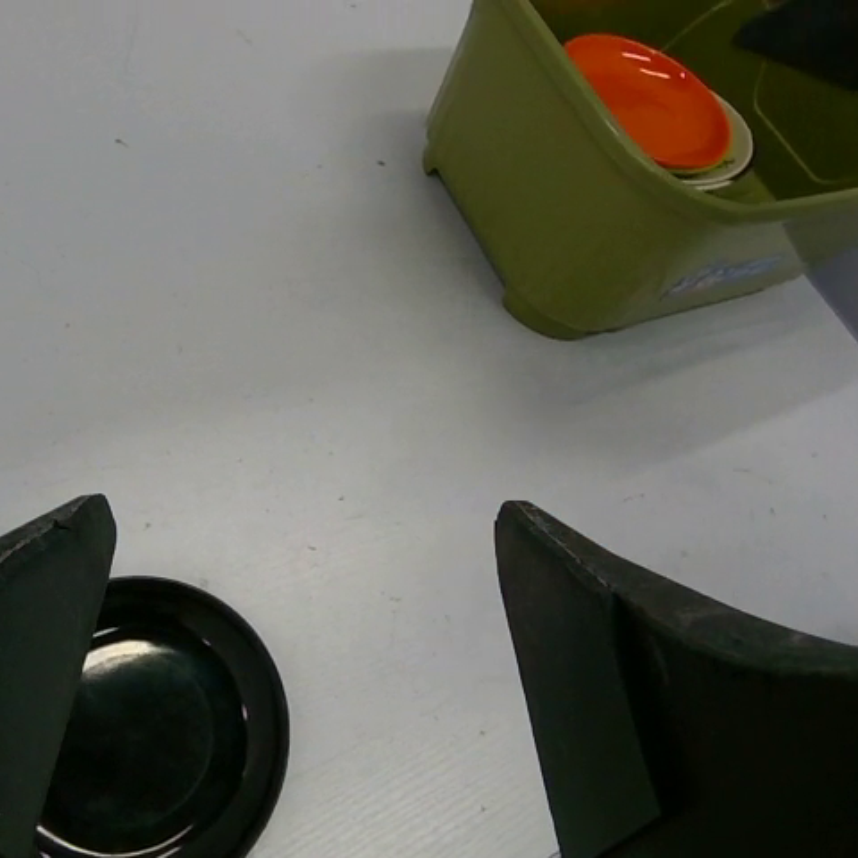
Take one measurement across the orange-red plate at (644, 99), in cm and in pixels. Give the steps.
Real size ≈ 14.2 cm
Opposite edges: (597, 34), (716, 163)
Size in pixels = √((716 - 597)² + (163 - 34)²) = 176 px
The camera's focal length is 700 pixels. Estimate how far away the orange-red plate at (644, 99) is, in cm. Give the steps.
Distance = focal length · real size / size in pixels = 700 · 14.2 / 176 = 56.5 cm
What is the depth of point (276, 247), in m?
0.503
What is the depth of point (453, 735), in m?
0.383
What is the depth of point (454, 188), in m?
0.553
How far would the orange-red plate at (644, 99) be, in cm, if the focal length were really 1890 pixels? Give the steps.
Distance = focal length · real size / size in pixels = 1890 · 14.2 / 176 = 152.5 cm
